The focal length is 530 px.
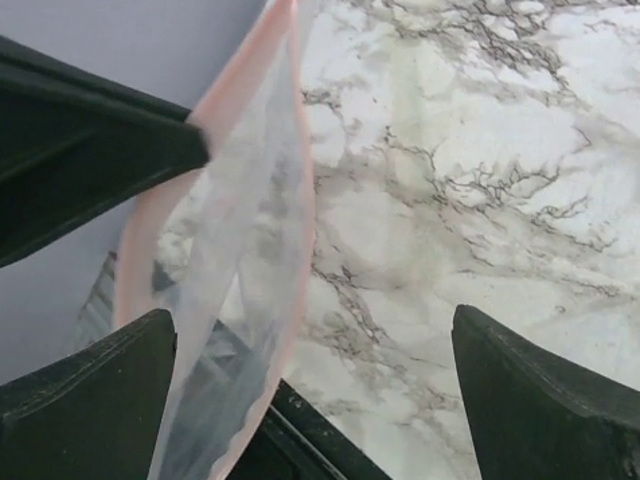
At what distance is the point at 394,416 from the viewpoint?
354 mm

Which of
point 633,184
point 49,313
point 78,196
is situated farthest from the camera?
point 49,313

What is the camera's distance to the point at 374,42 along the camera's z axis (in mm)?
468

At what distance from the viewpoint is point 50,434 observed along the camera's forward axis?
0.280ft

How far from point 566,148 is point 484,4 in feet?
0.476

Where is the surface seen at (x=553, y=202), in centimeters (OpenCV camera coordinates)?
(14.6, -2.4, 32.7)

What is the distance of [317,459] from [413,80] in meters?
0.304

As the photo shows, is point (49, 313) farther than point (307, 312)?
Yes

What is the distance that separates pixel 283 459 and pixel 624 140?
0.321m

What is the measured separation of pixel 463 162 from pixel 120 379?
313 mm

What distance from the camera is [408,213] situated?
394 mm

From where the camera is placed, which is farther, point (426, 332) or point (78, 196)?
point (426, 332)

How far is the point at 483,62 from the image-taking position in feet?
1.278

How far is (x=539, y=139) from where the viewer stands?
0.345 metres

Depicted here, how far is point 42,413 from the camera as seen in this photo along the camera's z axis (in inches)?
3.28

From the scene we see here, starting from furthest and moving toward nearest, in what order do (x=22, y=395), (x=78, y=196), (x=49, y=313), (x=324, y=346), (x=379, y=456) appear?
(x=49, y=313) > (x=324, y=346) > (x=379, y=456) > (x=78, y=196) > (x=22, y=395)

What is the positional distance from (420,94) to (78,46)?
35.5 cm

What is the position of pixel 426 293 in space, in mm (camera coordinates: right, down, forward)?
(75, 38, 366)

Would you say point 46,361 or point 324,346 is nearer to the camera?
point 324,346

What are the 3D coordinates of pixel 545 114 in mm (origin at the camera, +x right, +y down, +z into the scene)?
(149, -83, 347)

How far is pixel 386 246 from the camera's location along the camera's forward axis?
39.8cm

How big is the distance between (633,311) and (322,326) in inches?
8.62

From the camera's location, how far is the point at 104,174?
0.557 feet
